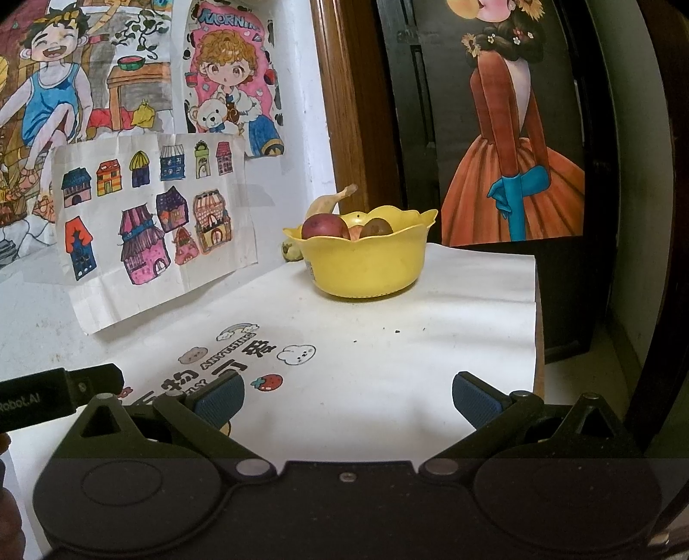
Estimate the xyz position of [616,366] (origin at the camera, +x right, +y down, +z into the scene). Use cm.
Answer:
(118.6, 30.6, 102.8)

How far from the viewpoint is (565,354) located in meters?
1.15

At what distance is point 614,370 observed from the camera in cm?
101.5

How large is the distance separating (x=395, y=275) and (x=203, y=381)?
10.37 inches

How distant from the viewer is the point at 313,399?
0.27 meters

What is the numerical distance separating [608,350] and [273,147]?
159.0cm

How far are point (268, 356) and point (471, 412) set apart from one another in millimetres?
266

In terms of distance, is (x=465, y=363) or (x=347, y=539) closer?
(x=347, y=539)

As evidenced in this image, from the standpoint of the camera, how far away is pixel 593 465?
0.139 ft

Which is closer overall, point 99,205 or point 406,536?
point 406,536

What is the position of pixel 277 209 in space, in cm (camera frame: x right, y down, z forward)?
(-14.9, -18.8, 66.5)

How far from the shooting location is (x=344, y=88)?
624mm

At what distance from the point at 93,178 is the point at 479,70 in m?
1.01

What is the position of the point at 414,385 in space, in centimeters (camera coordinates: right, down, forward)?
(5.8, 7.7, 26.9)

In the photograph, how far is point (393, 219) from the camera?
52.9 cm

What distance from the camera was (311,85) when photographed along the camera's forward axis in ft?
2.15

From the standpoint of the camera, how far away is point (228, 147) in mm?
521

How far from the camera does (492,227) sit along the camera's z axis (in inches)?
36.83

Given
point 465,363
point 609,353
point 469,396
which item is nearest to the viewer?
point 469,396

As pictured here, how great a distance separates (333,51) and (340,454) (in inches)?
30.58

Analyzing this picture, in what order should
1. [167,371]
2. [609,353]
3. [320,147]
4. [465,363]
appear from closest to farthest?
1. [465,363]
2. [167,371]
3. [320,147]
4. [609,353]

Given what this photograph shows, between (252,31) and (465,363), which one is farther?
(252,31)

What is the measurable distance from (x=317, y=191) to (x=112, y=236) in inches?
20.01
